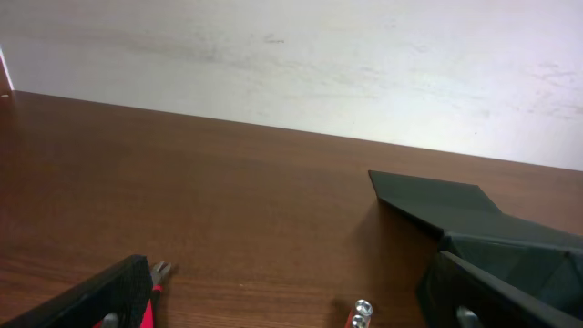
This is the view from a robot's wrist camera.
Given pixel (409, 198) and pixel (19, 37), return the one closer to the camera. Return JSON. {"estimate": "pixel (409, 198)"}
What's the distance between pixel (237, 42) and pixel (355, 140) in mm? Return JSON. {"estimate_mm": 303}
Give me the direct distance from pixel (409, 198) to pixel (184, 98). Report lengths in mm. Return JSON. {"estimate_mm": 459}
How far is pixel (363, 285) from pixel (199, 53) in mm? Return JSON. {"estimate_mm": 483}
Say the depth of pixel (363, 285). Report lengths in mm. Return JSON. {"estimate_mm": 303}
Farther one, pixel (237, 42) or pixel (355, 140)? Return JSON. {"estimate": "pixel (355, 140)"}
Let me know the depth of pixel (199, 53). Report lengths in mm. Return JSON. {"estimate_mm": 550}
